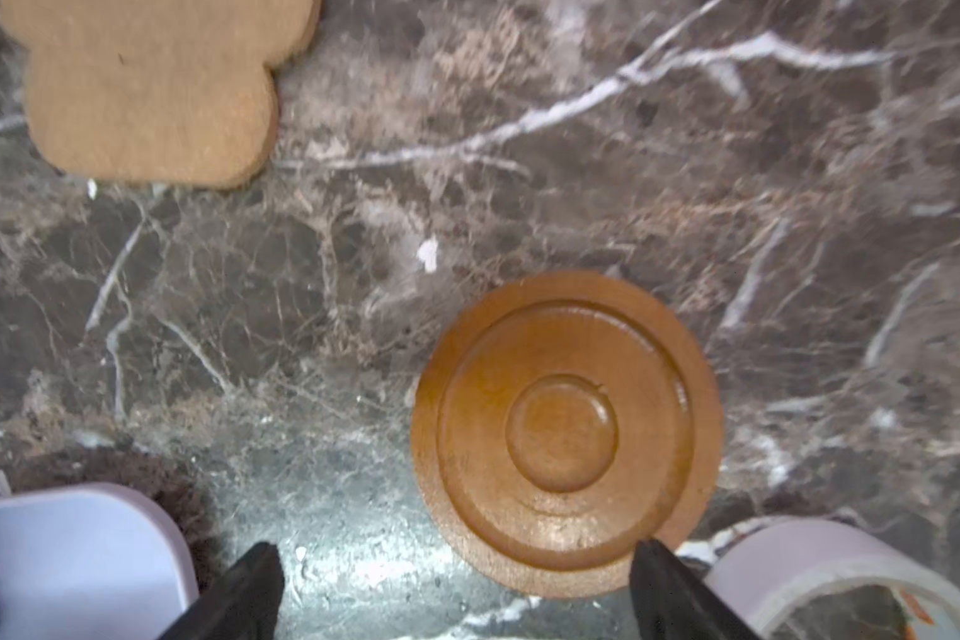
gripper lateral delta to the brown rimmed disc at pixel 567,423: 4.4 cm to the right
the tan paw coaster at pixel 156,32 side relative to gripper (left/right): Left
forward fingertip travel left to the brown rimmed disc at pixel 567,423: 6.1 cm
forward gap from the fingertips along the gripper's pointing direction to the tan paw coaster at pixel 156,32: 11.5 cm
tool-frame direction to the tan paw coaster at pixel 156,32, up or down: Up
